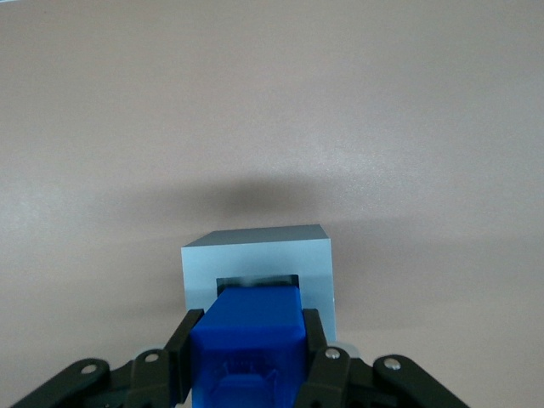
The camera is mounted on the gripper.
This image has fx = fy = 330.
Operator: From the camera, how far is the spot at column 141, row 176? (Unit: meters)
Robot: 0.280
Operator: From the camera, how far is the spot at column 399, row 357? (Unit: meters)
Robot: 0.100
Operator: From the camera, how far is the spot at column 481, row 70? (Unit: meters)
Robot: 0.264
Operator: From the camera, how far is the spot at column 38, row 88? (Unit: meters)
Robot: 0.283
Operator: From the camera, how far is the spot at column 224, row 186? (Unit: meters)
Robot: 0.277
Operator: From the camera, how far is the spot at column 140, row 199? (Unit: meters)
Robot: 0.281
